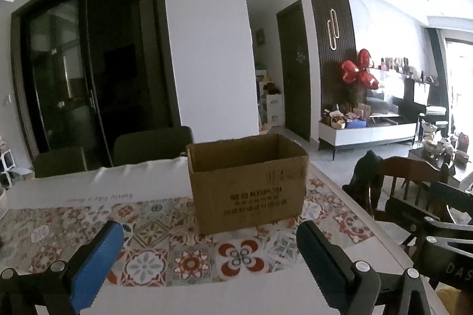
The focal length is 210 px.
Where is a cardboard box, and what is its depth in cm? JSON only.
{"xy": [246, 183], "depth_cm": 37.2}
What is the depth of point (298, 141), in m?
2.893
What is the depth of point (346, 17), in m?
1.809
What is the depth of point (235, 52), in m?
1.363
